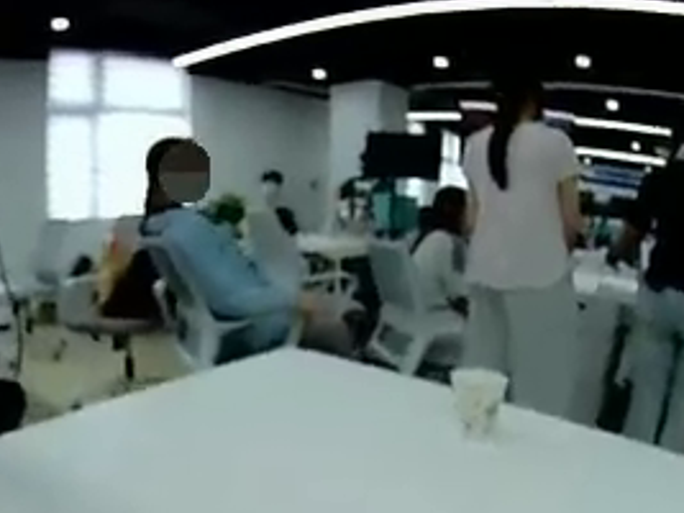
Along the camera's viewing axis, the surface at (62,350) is 3.49 meters out.
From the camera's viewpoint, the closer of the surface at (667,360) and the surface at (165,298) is the surface at (667,360).
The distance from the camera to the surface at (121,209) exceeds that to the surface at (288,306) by 3.19 meters.
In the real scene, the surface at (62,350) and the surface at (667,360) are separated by 3.68 meters, point to point.
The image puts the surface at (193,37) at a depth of 5.15 meters.
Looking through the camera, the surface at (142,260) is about 2.48 meters away.
